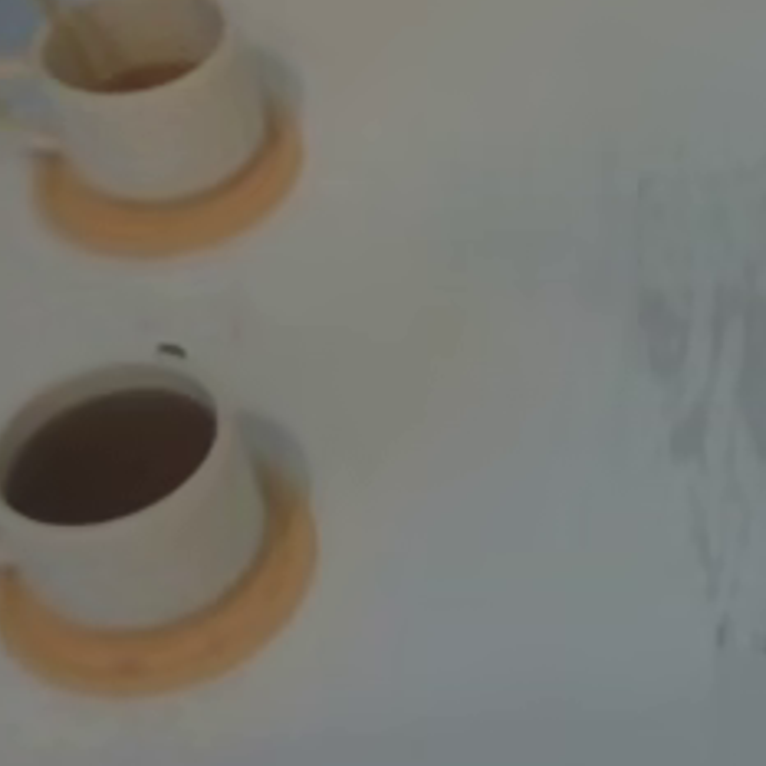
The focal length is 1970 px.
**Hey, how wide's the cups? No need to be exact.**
5 centimeters

